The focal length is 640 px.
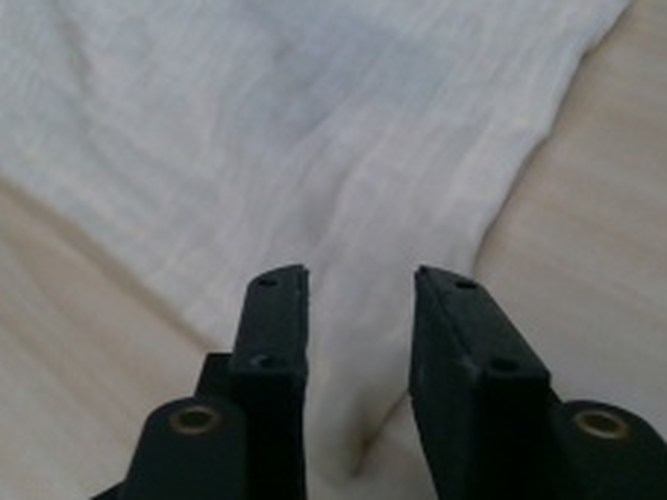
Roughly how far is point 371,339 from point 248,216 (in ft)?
0.155

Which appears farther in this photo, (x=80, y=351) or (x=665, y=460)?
(x=80, y=351)

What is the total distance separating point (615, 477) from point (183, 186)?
0.137m

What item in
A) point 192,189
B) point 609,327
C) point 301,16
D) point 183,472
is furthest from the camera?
point 301,16

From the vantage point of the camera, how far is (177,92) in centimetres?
19.3

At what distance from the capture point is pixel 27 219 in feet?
0.565

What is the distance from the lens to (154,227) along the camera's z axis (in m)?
0.167

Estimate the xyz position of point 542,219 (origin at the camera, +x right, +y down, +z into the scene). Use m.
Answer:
(0.050, -0.007, 0.158)

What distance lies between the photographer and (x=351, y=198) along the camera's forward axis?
16.6 cm

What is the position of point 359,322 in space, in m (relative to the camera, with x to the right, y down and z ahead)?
(0.006, 0.017, 0.147)

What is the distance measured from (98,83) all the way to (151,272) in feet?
0.246

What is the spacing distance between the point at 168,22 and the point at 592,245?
14.8 cm

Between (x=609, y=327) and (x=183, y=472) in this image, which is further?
(x=609, y=327)

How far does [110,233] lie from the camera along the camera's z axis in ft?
0.549

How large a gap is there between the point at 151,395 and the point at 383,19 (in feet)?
0.437

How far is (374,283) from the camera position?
0.499ft

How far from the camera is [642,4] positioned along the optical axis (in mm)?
194

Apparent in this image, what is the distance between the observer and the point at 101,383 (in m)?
0.145

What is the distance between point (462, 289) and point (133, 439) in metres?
0.083

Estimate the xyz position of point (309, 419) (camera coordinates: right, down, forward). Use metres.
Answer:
(-0.005, 0.036, 0.136)

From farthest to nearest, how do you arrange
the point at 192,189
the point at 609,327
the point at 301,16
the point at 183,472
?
the point at 301,16 > the point at 192,189 > the point at 609,327 > the point at 183,472

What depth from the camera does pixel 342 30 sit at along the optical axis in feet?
0.657

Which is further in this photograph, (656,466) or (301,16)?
(301,16)
